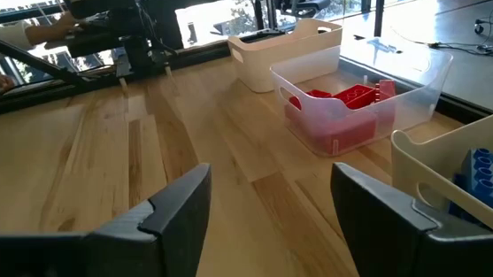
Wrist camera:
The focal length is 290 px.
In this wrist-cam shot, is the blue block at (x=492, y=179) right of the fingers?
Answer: Yes
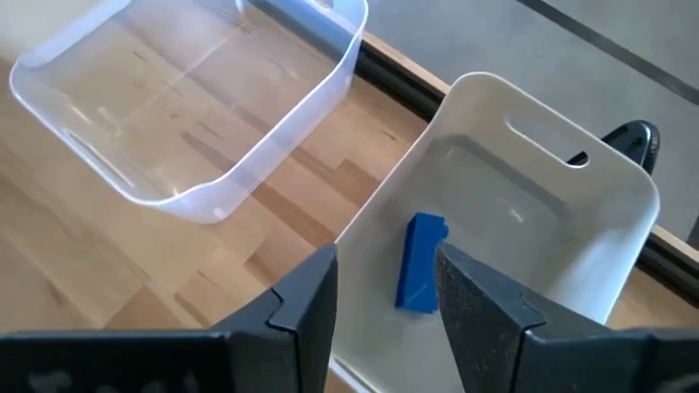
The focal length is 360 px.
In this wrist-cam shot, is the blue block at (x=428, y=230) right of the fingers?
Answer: Yes
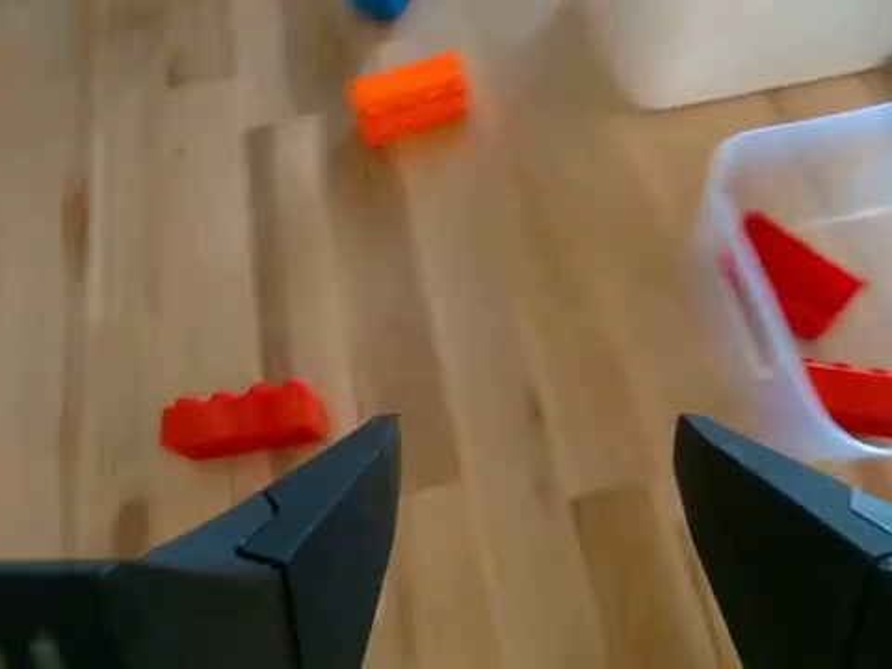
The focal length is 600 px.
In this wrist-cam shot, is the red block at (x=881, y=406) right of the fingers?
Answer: Yes
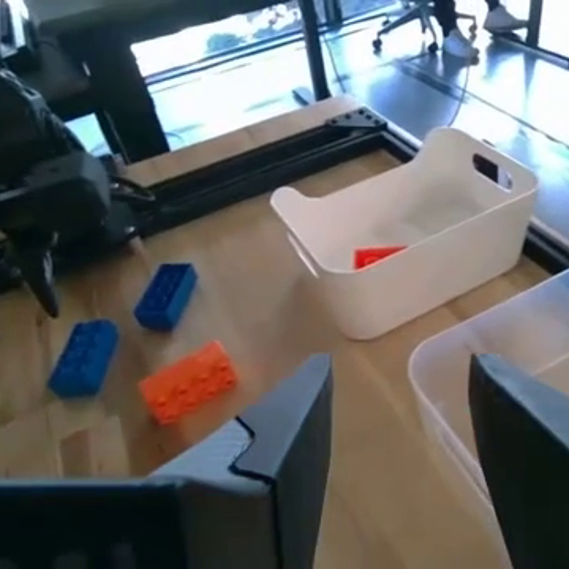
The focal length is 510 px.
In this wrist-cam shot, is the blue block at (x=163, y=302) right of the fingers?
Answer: No
